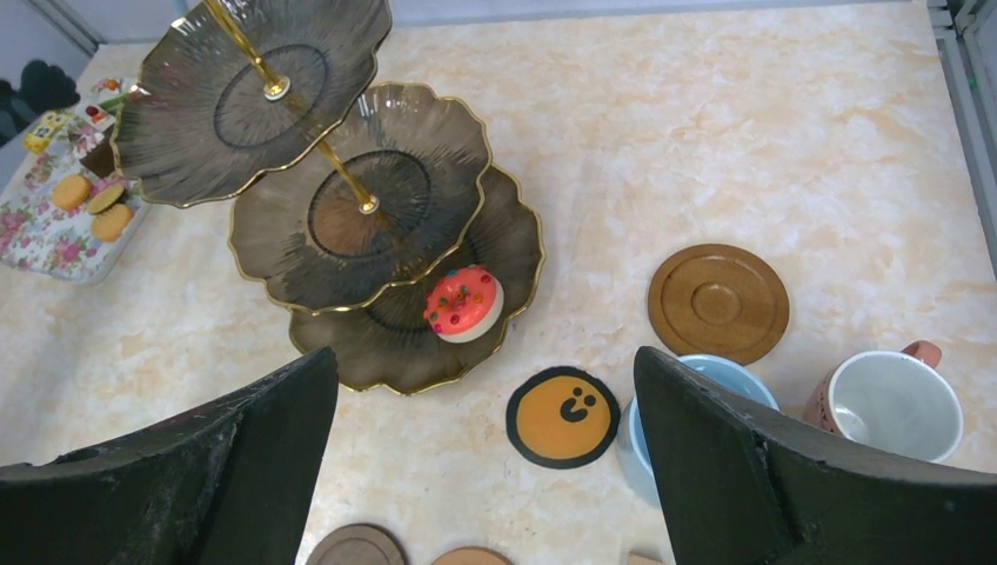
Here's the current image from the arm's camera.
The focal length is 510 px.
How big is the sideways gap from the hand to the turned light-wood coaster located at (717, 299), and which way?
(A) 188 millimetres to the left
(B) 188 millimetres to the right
B
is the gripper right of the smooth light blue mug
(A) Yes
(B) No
B
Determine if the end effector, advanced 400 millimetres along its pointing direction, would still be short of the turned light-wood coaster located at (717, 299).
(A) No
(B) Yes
A
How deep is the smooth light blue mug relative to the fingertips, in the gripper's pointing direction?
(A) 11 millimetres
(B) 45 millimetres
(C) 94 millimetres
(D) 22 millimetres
B
